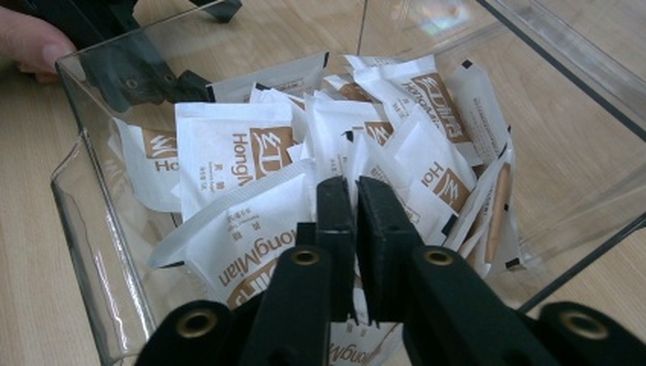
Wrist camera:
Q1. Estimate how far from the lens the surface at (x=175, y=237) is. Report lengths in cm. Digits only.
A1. 10.2

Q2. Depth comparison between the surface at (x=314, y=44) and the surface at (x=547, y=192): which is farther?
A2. surface at (x=314, y=44)

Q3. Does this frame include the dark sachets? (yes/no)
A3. no

